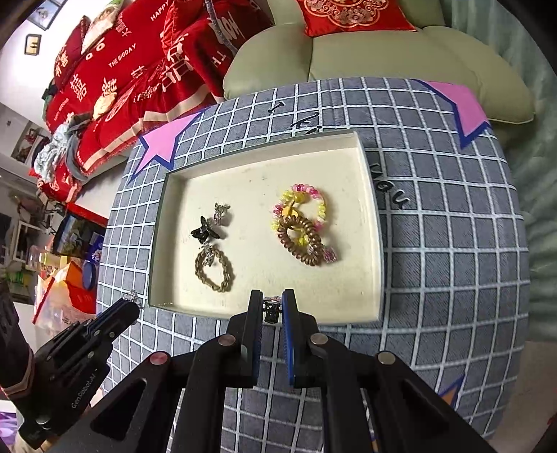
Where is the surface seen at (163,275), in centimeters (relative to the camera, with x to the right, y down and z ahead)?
(-16.8, 6.9, 28.9)

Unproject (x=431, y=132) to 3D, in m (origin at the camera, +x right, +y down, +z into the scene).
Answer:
(0.214, -0.135, 0.235)

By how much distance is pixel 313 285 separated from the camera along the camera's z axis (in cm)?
22.9

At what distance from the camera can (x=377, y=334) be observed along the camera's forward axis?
19.3cm

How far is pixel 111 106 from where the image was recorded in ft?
3.438

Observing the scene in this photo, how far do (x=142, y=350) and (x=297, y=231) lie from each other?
0.322 meters

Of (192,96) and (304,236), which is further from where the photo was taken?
(192,96)

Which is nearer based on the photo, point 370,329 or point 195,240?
point 370,329

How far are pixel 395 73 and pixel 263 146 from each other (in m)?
0.443

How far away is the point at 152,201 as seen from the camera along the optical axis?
36.3 cm

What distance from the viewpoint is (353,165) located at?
0.256 metres

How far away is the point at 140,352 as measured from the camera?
0.915 feet

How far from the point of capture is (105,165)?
4.155 feet

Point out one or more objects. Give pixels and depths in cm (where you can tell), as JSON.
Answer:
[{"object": "black butterfly clip", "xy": [206, 231], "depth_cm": 27.7}, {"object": "brown rope ring", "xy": [215, 269]}, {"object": "brown coil tie", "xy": [300, 242]}, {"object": "table", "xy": [449, 226], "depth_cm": 19.9}, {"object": "beaded bracelet", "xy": [301, 199]}, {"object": "cream tray", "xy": [372, 226]}]

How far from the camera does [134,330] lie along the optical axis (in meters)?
0.295

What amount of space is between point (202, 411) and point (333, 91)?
391 millimetres

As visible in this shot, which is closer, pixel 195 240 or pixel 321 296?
pixel 321 296

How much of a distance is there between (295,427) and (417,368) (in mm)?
156
